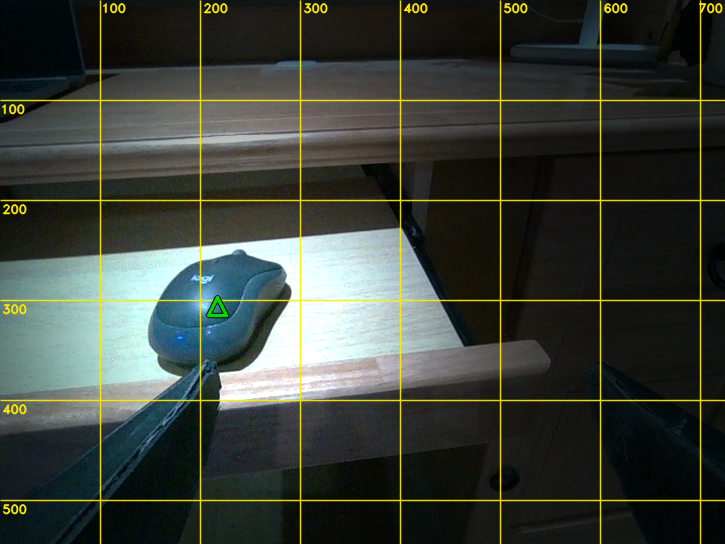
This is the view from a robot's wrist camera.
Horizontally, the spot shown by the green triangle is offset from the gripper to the left.
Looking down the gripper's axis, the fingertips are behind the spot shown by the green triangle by 10.5 cm.
